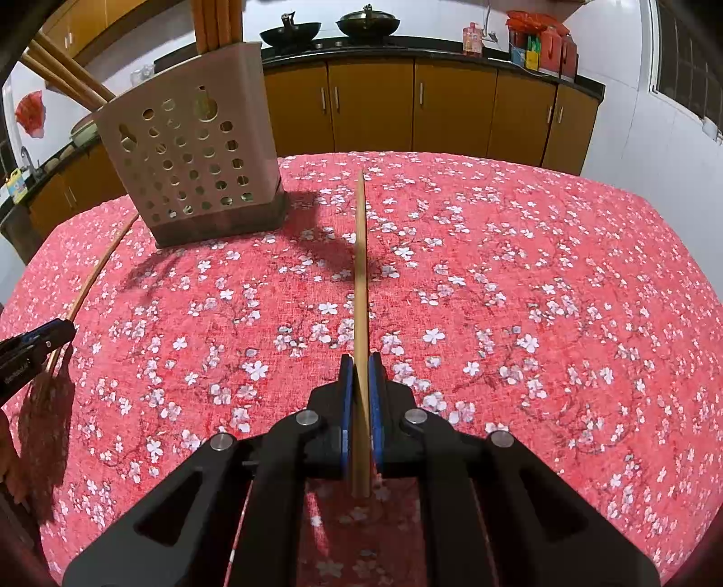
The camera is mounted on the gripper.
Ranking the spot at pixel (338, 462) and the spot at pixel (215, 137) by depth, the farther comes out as the spot at pixel (215, 137).
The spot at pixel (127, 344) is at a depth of 137 mm.
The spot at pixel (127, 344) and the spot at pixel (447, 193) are 283 mm apart.
